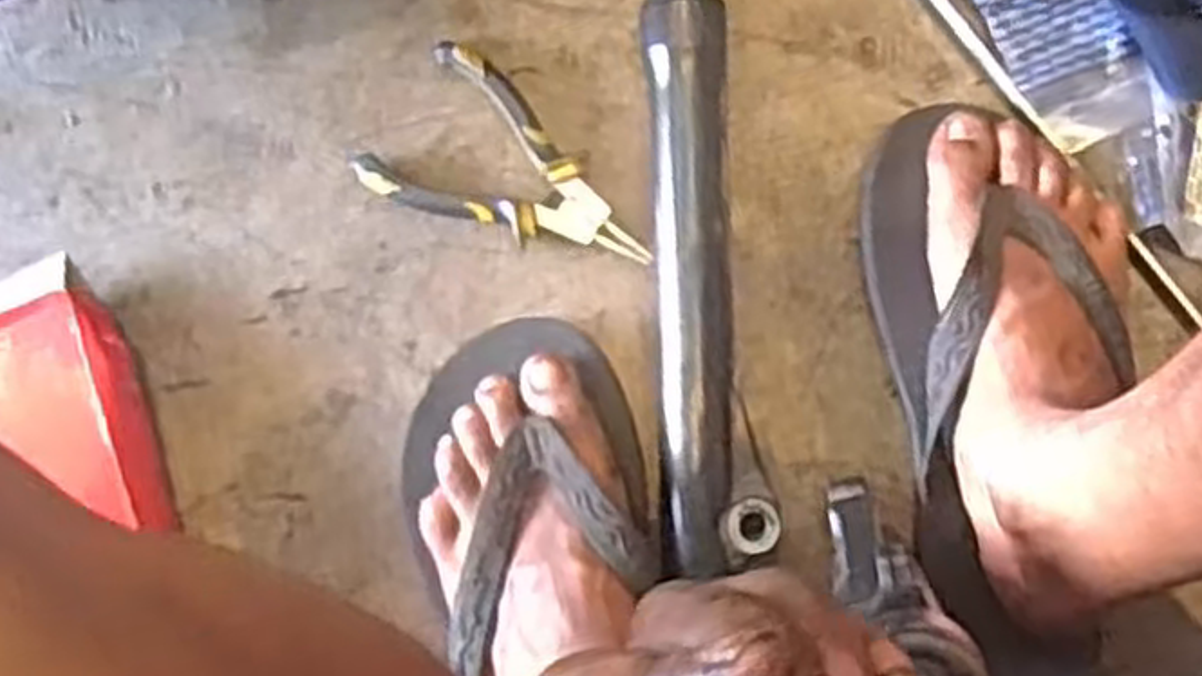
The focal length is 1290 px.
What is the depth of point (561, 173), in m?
0.616
